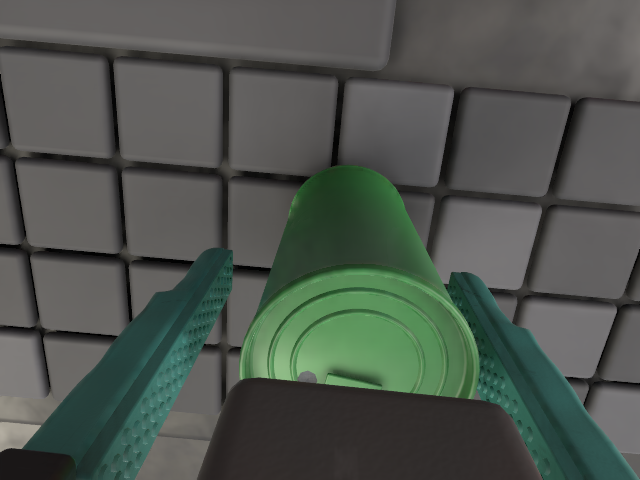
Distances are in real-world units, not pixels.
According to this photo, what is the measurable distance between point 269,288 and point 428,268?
4.2cm

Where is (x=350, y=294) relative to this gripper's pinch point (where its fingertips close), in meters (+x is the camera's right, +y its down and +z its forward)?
(0.000, -0.003, -0.065)

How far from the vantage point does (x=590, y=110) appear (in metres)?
0.201

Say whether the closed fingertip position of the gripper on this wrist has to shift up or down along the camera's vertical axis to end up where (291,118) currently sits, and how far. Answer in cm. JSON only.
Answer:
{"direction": "up", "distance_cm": 7.2}

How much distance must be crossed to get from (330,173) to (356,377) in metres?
0.109

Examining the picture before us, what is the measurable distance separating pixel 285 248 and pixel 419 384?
5.5 centimetres

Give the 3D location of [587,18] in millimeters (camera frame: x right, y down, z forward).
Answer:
(118, -98, 195)

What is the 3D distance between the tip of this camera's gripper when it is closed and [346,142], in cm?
7.5

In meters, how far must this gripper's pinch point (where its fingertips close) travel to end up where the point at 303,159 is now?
0.072

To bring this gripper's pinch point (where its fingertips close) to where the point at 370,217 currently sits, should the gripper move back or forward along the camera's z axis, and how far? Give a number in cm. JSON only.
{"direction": "back", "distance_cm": 3.3}

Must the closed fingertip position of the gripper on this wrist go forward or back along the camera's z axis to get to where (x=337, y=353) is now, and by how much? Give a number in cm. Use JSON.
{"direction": "back", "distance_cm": 5.9}

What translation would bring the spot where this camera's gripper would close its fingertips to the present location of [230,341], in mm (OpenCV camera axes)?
(-58, 42, 83)

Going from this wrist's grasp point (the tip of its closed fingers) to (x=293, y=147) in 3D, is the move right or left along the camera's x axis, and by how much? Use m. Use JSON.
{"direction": "left", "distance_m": 0.020}

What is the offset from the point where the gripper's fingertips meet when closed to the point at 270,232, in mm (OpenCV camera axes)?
(-33, -19, 59)

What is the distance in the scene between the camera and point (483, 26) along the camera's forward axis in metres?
0.198

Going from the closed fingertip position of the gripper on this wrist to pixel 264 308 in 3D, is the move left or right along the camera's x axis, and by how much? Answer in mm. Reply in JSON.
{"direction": "left", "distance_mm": 20}

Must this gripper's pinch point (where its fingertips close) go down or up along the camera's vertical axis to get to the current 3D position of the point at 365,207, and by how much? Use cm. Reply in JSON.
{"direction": "up", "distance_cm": 2.6}

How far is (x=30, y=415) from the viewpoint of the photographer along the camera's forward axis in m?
0.285

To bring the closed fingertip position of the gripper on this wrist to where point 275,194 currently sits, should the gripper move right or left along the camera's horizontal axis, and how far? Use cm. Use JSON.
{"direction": "left", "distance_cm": 2.9}

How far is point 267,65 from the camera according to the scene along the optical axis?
206 millimetres
